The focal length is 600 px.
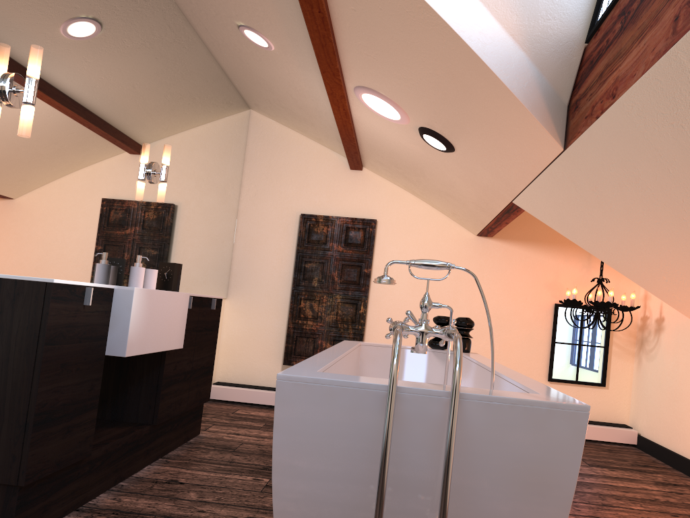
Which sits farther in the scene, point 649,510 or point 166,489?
point 649,510

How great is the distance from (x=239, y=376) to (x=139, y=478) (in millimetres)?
2376

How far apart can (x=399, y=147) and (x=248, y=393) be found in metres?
2.29

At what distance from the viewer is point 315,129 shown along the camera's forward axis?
4.74m

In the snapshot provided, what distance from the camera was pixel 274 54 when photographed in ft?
11.5

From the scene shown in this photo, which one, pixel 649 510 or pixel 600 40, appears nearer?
pixel 600 40

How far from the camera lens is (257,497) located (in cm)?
259

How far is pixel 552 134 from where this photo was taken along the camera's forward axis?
93.2 inches

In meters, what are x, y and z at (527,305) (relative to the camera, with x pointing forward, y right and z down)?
(4.90, 1.50, 0.18)

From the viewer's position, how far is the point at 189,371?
10.7 feet

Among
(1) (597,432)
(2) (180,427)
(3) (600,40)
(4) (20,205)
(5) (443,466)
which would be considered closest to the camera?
(5) (443,466)

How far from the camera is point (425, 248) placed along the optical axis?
16.4 feet

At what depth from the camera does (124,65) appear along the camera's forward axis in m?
2.94

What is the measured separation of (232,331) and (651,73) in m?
4.03

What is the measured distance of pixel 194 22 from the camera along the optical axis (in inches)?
145

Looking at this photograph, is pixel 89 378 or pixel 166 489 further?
pixel 166 489

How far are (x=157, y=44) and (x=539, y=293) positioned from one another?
3.38m

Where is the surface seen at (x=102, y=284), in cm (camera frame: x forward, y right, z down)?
(218, -89, 1)

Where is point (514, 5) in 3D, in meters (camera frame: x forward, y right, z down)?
(2.18, 0.62, -1.01)

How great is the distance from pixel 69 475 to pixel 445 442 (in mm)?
1436

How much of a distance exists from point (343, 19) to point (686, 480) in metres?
3.31

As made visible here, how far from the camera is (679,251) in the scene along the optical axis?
2.02 meters

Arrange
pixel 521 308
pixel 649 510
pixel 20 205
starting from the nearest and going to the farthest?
pixel 20 205, pixel 649 510, pixel 521 308
